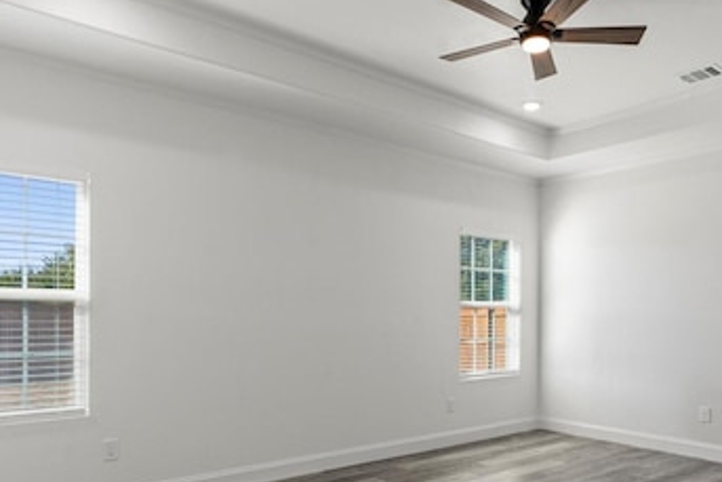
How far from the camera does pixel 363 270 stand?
524cm

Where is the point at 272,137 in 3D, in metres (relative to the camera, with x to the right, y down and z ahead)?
(-0.62, -0.74, 4.89)

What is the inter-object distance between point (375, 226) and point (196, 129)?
159 centimetres

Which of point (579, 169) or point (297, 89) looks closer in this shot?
point (297, 89)

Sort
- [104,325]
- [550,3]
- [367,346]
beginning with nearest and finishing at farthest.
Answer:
[550,3] → [104,325] → [367,346]

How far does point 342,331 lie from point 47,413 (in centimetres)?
208

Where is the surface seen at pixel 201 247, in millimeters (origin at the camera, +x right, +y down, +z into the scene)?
(-1063, 70, 4495)

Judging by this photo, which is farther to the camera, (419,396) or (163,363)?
(419,396)

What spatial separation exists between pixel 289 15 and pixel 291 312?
6.78 ft

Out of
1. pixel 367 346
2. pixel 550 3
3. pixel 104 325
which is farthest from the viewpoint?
pixel 367 346

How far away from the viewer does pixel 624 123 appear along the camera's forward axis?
524 centimetres

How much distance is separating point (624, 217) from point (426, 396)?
101 inches

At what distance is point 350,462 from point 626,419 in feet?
8.74

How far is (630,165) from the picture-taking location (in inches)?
225

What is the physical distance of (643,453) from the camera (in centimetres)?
503

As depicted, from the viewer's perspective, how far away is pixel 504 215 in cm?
628

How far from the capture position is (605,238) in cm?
590

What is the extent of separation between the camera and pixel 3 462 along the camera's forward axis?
3.71 meters

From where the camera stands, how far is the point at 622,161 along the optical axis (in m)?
5.67

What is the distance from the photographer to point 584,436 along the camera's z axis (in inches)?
228

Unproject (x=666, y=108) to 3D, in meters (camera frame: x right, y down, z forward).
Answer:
(2.50, -1.08, 4.90)

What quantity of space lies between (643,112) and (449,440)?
11.0 feet

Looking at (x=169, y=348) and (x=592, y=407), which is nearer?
(x=169, y=348)
